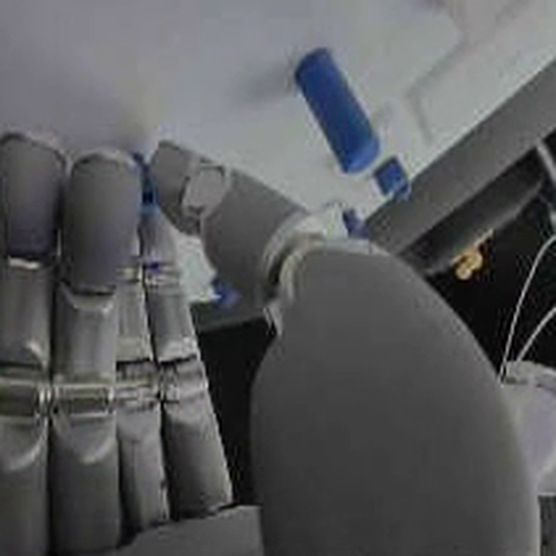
<question>The spot at pixel x=383, y=75 — depth?
A. 424mm B. 113mm C. 176mm D. 273mm</question>
<answer>C</answer>
<question>is the camera less than 300mm away from the spot at pixel x=438, y=54
A. No B. Yes</question>
<answer>B</answer>
<question>What's the camera's distance to the spot at pixel x=328, y=130?
A. 120mm B. 214mm</question>
<answer>A</answer>
<question>quick check: the spot at pixel x=349, y=32 or the spot at pixel x=85, y=51 closer to cam?
A. the spot at pixel x=85, y=51 B. the spot at pixel x=349, y=32</question>
<answer>A</answer>
<question>What is the distance between the camera and the spot at pixel x=325, y=188?
A. 504mm B. 259mm</question>
<answer>B</answer>
<question>Does the spot at pixel x=483, y=130 lie beyond 200mm of the camera?
A. No B. Yes</question>
<answer>B</answer>
<question>Please determine how far apart the spot at pixel x=325, y=188 and the spot at pixel x=349, y=32 are.
A. 499mm B. 988mm C. 127mm D. 252mm</question>
<answer>C</answer>
